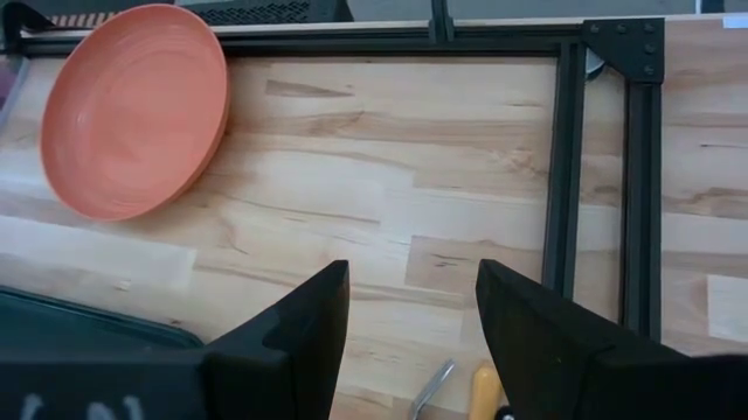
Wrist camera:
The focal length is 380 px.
Q: The black frame rail @ (624, 40) sideways from the fingers: how far?
A: Right 19 centimeters.
Q: Tell me whether the jaws would still fall short of the black frame rail @ (624, 40) once pushed 10 centimeters along their axis. Yes or no?
A: Yes.
Q: How far should the fingers shift up or down, in the wrist frame, to be in line with the black frame rail @ (624, 40)?
A: Up 8 centimeters.
